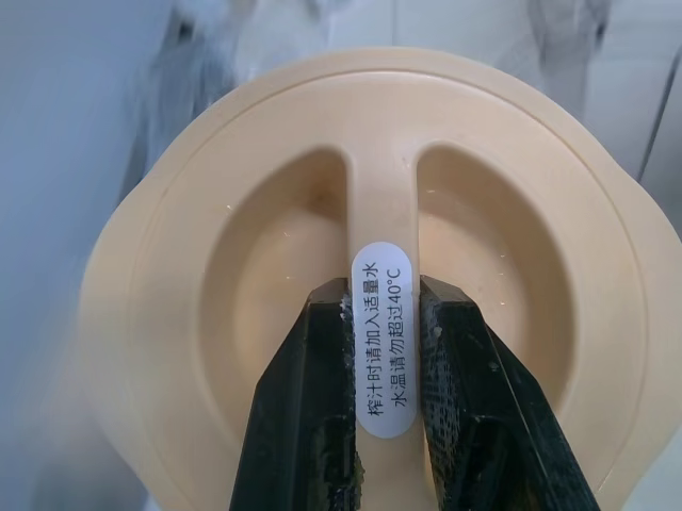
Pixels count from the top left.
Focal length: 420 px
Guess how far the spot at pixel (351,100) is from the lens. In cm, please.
Approximately 10.5 cm.
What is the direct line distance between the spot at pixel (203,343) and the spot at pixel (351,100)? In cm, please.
Approximately 7.0 cm.
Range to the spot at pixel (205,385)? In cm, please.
Approximately 9.6 cm.
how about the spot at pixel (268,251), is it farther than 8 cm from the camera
Yep.
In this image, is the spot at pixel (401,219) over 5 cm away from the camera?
Yep.
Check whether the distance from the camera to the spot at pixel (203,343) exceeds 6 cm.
Yep.
